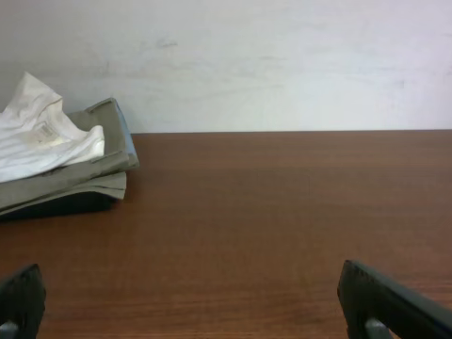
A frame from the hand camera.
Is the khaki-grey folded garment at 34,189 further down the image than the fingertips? No.
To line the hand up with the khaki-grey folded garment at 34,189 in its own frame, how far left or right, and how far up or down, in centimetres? Move 19.8 centimetres to the left and 11.5 centimetres down.
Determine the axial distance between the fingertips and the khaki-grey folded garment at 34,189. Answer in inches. 10.1 inches more.
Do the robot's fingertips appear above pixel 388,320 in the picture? Yes.
